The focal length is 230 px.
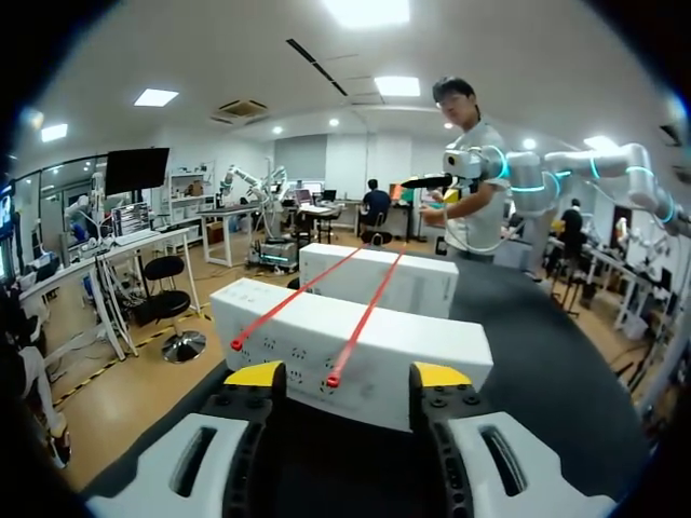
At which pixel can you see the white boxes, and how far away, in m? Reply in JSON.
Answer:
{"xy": [355, 345], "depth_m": 0.169}

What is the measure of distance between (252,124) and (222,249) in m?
2.740

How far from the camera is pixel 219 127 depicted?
3.654 m

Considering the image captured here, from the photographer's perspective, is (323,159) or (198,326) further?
(323,159)

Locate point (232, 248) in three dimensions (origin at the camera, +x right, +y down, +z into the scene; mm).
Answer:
(-2074, -323, 3643)

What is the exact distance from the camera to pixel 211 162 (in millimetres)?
3832

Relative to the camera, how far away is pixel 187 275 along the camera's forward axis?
2412 mm

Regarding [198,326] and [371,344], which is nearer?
[371,344]

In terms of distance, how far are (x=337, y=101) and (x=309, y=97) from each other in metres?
0.516

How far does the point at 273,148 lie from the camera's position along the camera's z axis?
5.465 metres

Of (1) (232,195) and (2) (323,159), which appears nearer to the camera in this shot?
(1) (232,195)

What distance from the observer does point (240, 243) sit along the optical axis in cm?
402.6

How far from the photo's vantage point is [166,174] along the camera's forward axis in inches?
118.94

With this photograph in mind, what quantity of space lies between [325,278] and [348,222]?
5.170 m

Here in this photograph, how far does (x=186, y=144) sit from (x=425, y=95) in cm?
454.2

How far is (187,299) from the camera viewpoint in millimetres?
1180

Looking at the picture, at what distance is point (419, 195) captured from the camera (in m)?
4.575

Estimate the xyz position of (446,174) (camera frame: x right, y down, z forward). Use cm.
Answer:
(24.8, -24.0, 52.0)
